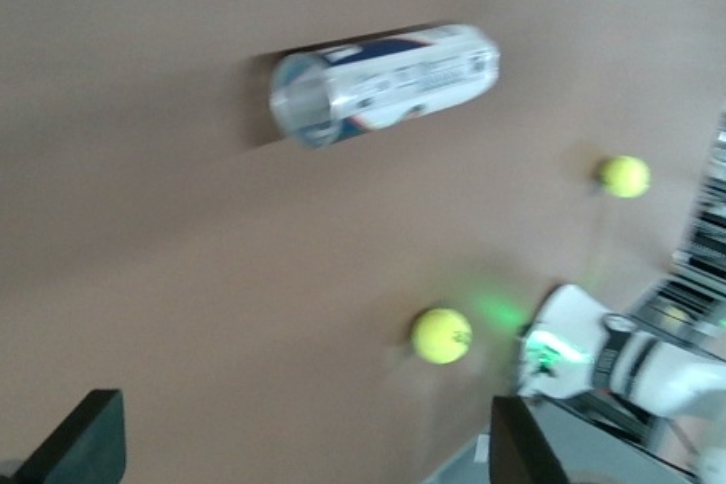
**Question:** Distance, please: fingertips to the can. I need it in cm.
**Answer:** about 33.2 cm

